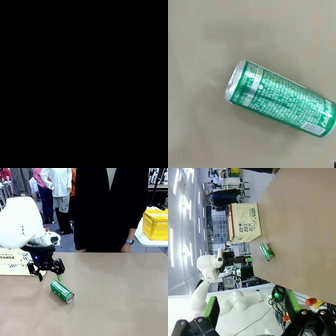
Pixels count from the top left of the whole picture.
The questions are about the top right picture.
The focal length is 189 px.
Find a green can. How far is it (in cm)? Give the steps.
Pixel: (283, 98)
Edges: (274, 119), (291, 81)
Span in pixels = sqrt((291 - 274)^2 + (119 - 81)^2) = 42 px
Actual span: about 4.8 cm
Distance = focal length * actual span / span in pixels = 189 * 4.8 / 42 = 21.6 cm
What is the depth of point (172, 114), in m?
0.233
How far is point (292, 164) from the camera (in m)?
0.291
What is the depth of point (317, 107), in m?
0.212
